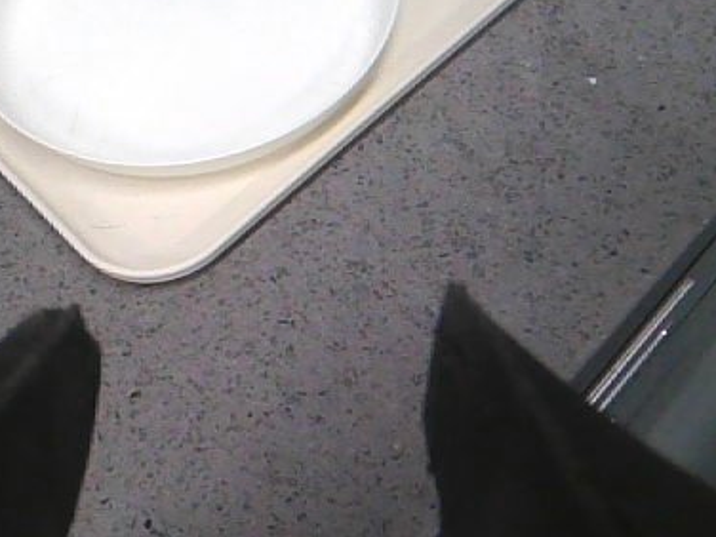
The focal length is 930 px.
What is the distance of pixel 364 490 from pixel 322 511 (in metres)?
0.01

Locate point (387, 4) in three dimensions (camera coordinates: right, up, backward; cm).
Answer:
(1.3, 10.8, -37.7)

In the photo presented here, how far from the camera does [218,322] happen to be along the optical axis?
12.80 inches

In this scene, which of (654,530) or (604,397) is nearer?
(654,530)

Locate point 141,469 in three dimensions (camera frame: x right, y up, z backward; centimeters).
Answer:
(-6.9, -6.3, -30.1)

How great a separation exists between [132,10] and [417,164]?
0.481ft

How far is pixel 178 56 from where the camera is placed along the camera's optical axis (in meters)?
0.38

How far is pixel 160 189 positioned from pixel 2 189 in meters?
0.06

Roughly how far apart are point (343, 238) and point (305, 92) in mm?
66

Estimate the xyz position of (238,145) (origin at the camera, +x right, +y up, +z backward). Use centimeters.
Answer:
(-4.6, 4.7, -35.6)

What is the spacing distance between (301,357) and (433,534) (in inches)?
2.70

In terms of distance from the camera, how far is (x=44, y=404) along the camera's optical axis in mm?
100

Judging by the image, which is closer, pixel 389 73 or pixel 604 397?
pixel 604 397

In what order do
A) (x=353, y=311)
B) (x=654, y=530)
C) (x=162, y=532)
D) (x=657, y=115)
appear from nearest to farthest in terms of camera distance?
1. (x=654, y=530)
2. (x=162, y=532)
3. (x=353, y=311)
4. (x=657, y=115)

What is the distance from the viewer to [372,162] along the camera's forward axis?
35.7 centimetres

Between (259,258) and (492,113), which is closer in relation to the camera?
(259,258)

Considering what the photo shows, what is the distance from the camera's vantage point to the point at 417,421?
307 mm

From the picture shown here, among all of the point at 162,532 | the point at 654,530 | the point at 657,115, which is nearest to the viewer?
the point at 654,530

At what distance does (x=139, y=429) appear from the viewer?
1.008ft

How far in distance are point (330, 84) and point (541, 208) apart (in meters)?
0.09

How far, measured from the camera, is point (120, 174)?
1.143 ft

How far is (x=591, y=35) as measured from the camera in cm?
38.5

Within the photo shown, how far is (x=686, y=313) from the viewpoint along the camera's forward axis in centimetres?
34.6
